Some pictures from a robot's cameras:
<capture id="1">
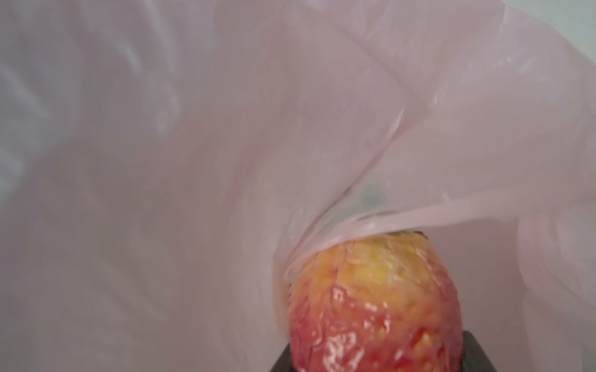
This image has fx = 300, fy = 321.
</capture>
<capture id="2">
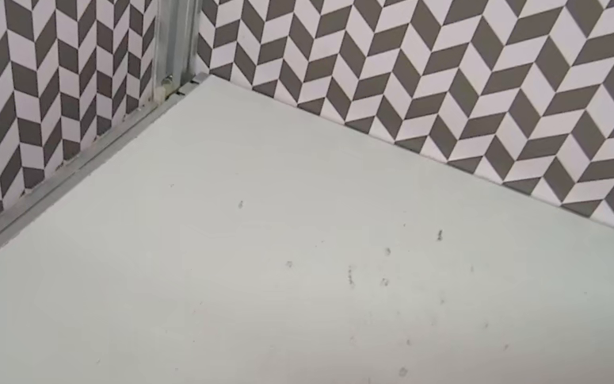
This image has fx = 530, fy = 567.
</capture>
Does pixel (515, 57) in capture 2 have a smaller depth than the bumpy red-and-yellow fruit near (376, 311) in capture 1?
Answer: no
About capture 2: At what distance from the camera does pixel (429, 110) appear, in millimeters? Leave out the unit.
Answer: 512
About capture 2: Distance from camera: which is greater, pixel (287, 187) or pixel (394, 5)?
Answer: pixel (394, 5)
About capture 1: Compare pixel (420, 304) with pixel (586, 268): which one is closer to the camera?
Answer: pixel (420, 304)
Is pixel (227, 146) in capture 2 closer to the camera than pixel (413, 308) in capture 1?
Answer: no
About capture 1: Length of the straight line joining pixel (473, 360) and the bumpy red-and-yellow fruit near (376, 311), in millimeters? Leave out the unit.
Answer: 27
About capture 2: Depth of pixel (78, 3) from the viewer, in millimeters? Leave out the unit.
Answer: 403
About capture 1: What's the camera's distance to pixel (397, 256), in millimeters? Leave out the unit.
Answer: 73
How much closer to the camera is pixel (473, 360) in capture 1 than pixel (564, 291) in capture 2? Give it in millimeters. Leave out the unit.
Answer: 344
